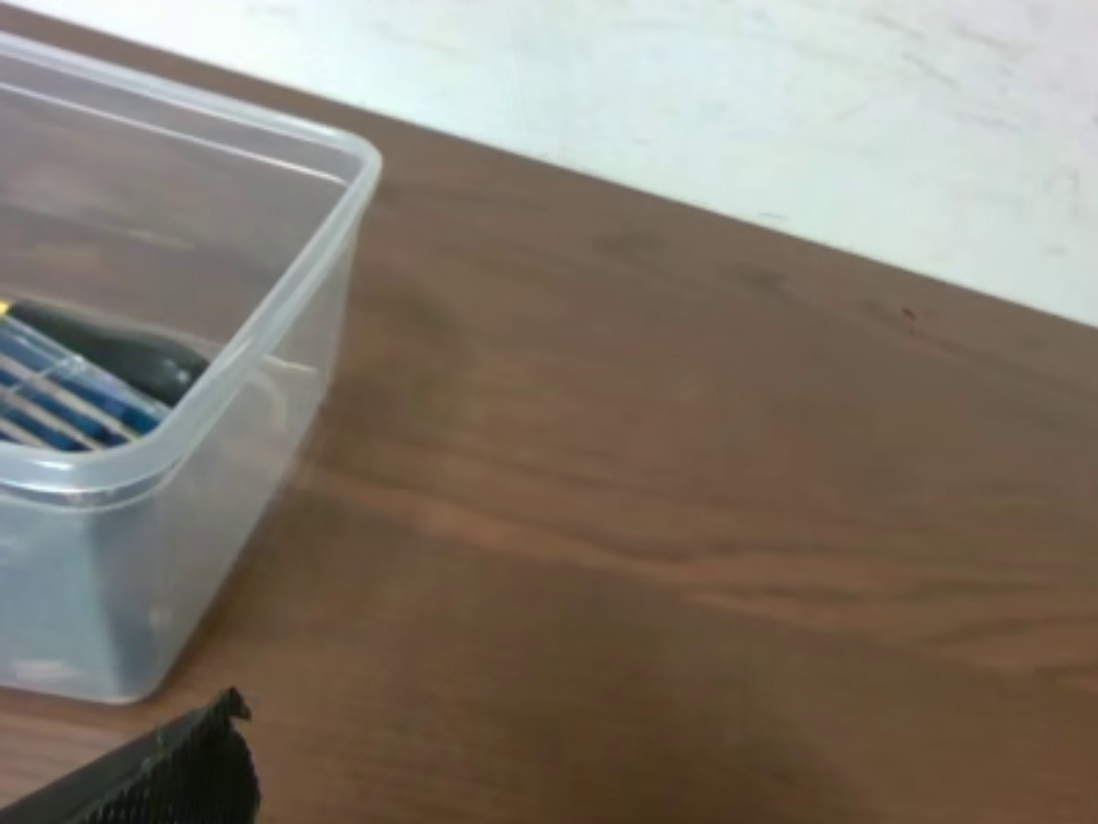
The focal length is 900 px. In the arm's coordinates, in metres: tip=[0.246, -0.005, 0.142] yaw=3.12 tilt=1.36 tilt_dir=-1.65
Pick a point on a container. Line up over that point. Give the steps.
Container: at (131, 197)
Spot straight below the gripper: below the image
Offset right in the image ≈ -0.180 m
Offset up in the image ≈ 0.253 m
Image right, in the arm's axes = (cos(yaw), sin(yaw)) = (cos(3.12), sin(3.12)) = (-1.000, 0.022)
Image up, in the arm's axes = (-sin(yaw), cos(yaw)) = (-0.022, -1.000)
Move = offset right × image right + offset up × image up = -0.180 × (-1.000, 0.022) + 0.253 × (-0.022, -1.000) = (0.174, -0.257) m
Goal = tip + move = (0.246, -0.005) + (0.174, -0.257) = (0.420, -0.262) m
Length of the move = √(0.174² + (-0.257)²) = 0.310 m
Already lined up (within 0.02 m)? 0.310 ≥ 0.02, so no
